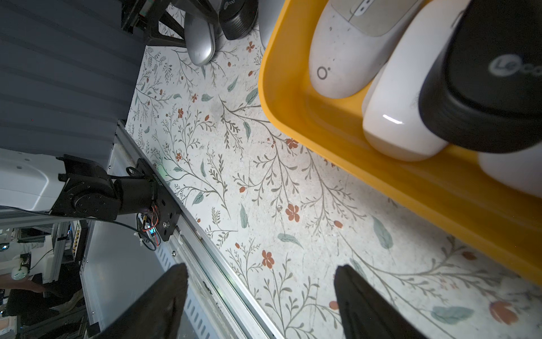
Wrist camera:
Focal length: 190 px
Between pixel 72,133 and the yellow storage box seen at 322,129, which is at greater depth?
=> Pixel 72,133 lies farther out.
